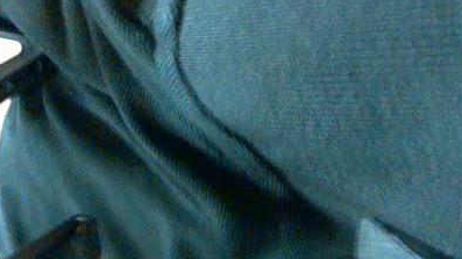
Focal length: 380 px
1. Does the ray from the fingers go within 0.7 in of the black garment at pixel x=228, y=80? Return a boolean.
false
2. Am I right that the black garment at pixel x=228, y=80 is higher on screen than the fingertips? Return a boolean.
True.
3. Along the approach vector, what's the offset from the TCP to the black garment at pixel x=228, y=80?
Roughly 1.7 cm.
